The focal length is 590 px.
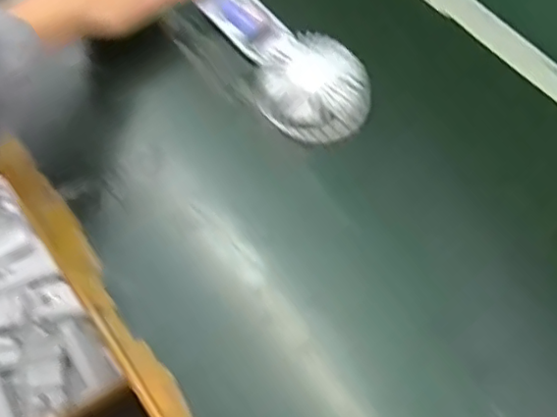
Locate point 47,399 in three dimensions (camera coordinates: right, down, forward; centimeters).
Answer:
(-26.3, 21.9, 68.5)

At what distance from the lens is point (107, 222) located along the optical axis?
0.496 meters

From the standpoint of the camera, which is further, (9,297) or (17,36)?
(9,297)

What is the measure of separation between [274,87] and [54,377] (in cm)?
44.4

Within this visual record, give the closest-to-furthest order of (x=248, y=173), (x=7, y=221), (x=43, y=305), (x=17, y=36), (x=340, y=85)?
(x=17, y=36) < (x=340, y=85) < (x=248, y=173) < (x=43, y=305) < (x=7, y=221)

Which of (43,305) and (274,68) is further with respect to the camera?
(43,305)

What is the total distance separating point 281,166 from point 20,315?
0.392 meters

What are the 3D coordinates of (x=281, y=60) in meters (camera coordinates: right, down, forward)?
(0.003, -0.125, 0.490)

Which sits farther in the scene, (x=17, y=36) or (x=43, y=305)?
(x=43, y=305)

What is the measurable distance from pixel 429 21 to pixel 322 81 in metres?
0.144

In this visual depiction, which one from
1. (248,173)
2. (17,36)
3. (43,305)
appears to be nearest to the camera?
(17,36)

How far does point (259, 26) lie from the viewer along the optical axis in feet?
1.739

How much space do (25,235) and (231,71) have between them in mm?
375

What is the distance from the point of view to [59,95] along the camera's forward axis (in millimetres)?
515

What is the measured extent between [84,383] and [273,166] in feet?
1.291

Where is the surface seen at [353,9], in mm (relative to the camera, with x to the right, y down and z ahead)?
(77, -204, 595)

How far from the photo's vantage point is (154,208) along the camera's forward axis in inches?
19.58

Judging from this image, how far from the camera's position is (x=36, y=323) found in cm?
70.4

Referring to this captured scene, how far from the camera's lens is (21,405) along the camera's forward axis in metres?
0.697

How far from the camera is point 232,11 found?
0.536 metres

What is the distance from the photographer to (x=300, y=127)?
1.595 feet

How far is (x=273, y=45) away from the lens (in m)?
0.506

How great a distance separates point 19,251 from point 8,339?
11.2 cm
